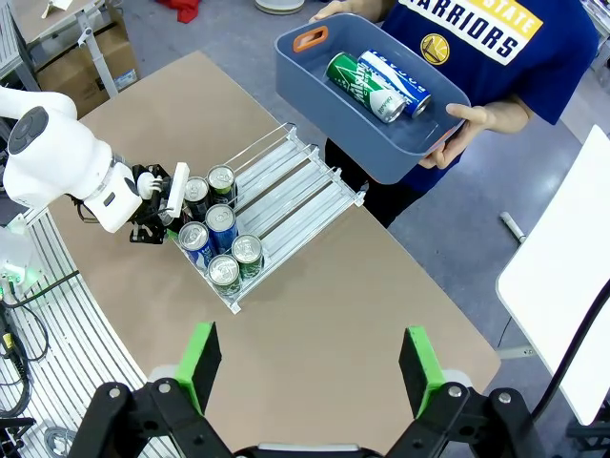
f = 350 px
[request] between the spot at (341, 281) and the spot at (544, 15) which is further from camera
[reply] The spot at (341, 281), it's more distant.
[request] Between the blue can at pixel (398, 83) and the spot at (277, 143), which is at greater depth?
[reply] I'd go with the spot at (277, 143).
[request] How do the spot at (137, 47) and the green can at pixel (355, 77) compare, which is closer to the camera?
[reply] The green can at pixel (355, 77), I think.
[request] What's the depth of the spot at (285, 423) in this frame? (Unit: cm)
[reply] The camera is 59.6 cm from the spot at (285, 423).
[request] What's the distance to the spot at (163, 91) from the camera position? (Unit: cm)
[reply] 82.6 cm or so.
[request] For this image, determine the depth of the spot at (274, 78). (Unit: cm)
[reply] I'd say 199.5 cm.
